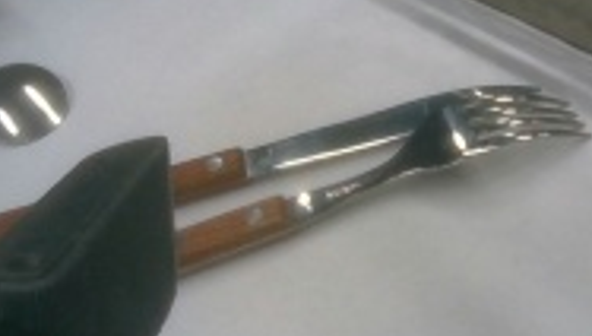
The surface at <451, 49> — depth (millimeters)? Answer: 267 mm
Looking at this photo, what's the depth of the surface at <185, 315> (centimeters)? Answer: 22.3 cm
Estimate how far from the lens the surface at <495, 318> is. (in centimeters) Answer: 19.4 cm
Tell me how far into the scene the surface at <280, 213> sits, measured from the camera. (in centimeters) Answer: 22.6 cm
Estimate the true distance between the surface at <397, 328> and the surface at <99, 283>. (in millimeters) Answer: 138 mm
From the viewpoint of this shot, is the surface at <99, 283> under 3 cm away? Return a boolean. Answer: false
